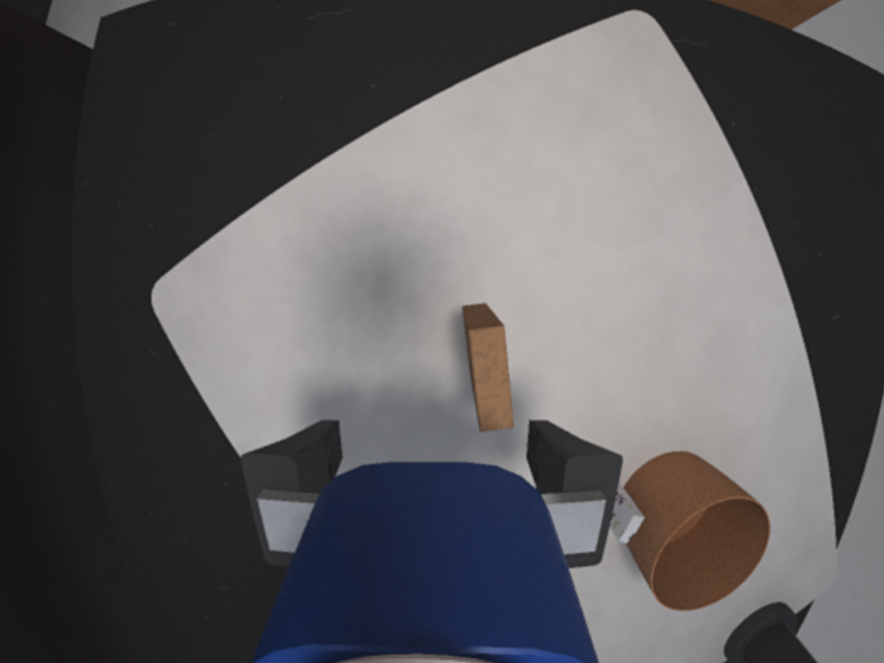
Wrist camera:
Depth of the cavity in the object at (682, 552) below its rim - 8.0 cm
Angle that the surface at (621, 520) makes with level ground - 89 deg
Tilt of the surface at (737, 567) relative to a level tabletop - 90 deg
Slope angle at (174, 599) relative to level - 0 deg
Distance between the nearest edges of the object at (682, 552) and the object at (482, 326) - 13.3 cm
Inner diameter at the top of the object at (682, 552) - 9.0 cm
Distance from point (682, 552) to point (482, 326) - 27.2 cm
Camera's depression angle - 81 deg
